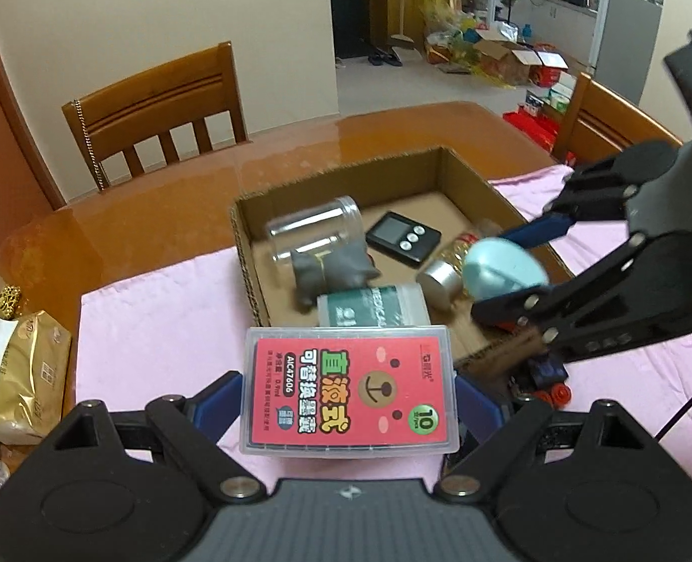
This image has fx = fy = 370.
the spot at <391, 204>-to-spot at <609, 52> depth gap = 991 mm
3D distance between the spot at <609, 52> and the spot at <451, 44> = 1887 mm
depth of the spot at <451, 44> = 2974 mm
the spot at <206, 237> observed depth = 437 mm
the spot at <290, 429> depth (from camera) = 137 mm
